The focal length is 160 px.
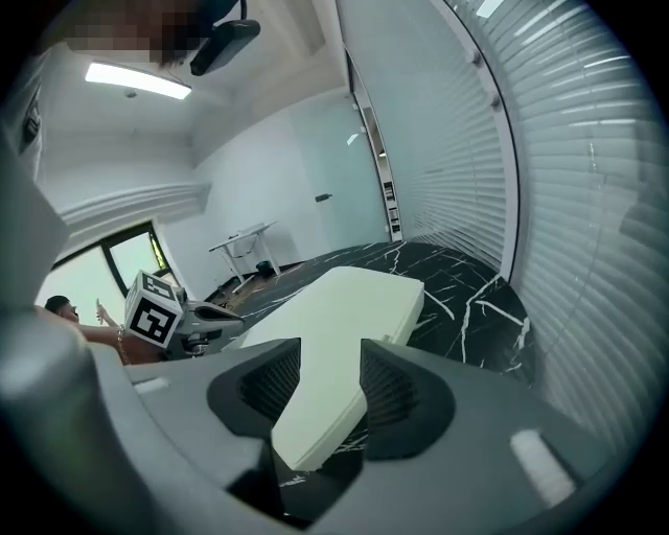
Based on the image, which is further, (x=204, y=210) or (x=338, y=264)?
(x=204, y=210)

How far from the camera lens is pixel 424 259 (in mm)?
436

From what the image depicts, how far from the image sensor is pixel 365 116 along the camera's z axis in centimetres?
156.5

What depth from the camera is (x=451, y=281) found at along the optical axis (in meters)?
0.312

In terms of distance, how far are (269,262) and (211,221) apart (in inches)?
55.27

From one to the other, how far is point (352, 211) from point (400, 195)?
3.389 feet

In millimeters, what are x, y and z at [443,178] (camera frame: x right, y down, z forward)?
(403, -295, 455)

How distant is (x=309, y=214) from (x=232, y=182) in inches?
57.72

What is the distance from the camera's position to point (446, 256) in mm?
410

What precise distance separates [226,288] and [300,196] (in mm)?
2300

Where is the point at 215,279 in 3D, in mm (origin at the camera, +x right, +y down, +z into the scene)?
(-2219, 364, 2642)

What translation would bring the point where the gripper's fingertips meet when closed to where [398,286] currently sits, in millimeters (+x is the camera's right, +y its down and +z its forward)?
(130, -6, 164)

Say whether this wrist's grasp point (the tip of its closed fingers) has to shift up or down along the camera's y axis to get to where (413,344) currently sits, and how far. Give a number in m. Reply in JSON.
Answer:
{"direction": "down", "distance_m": 0.080}

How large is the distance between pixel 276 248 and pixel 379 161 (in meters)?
2.025

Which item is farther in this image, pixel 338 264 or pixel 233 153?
pixel 233 153

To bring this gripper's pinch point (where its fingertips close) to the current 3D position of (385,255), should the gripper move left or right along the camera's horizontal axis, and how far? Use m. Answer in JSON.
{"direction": "right", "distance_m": 0.204}

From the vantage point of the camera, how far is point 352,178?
187.1 cm

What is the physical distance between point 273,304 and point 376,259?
1.229 feet

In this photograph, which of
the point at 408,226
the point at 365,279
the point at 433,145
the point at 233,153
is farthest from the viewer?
the point at 233,153

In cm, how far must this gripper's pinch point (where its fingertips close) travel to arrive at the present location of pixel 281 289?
46.8

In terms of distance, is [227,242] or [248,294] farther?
[248,294]

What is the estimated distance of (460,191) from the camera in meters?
0.388

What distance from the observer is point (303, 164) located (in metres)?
1.914

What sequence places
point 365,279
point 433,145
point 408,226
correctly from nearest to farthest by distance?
point 365,279 < point 433,145 < point 408,226

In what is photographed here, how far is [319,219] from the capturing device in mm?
2196

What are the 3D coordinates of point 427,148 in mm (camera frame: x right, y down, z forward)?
(379, -441, 487)

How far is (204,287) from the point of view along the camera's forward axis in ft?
7.865
